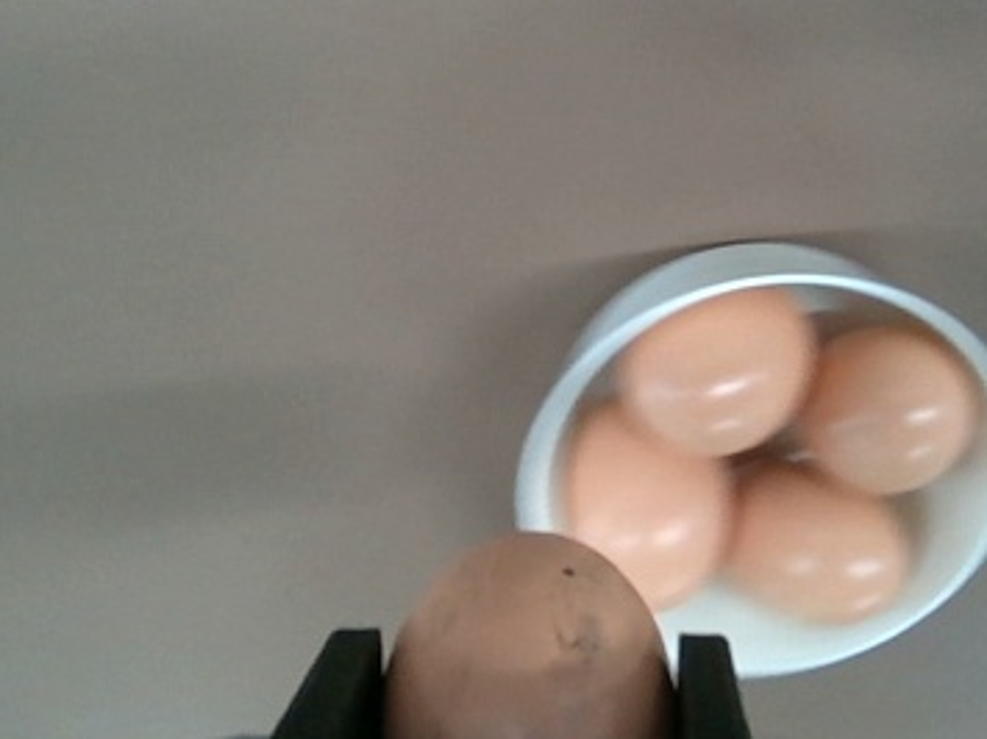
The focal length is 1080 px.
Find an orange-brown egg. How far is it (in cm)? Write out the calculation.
Location: (824, 548)
Endpoints: (737, 518), (902, 584)
Size in the image = sqrt((902 - 737)**2 + (584 - 518)**2) = 178 px
True size ~ 4.5 cm
Depth = focal length * true size / size in the image = 1080 * 4.5 / 178 = 27.3 cm
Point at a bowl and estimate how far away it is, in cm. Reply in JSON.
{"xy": [960, 512], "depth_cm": 27.7}
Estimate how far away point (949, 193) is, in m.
0.275
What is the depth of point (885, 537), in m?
0.274
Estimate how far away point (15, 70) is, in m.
0.249
